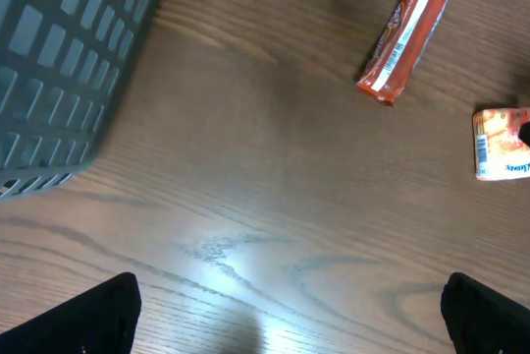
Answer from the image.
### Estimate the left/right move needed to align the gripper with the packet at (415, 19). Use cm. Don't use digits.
Thirteen centimetres right.

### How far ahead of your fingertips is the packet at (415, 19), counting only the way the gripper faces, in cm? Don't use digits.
Twenty-nine centimetres.

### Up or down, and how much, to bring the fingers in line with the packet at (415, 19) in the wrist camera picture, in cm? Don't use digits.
Eight centimetres up.

